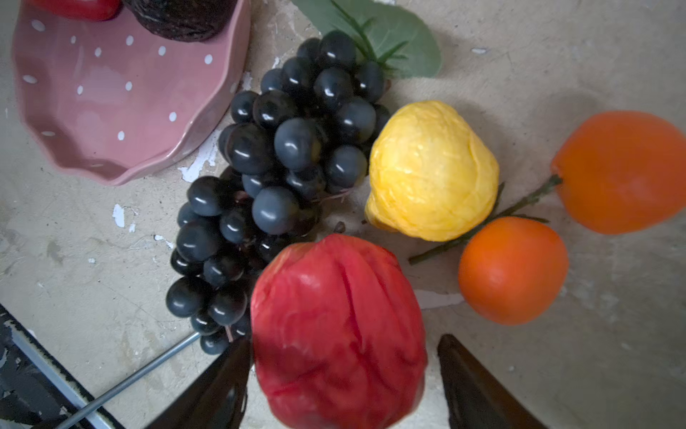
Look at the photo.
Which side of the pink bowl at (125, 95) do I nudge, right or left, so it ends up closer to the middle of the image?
left
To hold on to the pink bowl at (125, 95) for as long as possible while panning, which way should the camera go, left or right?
left
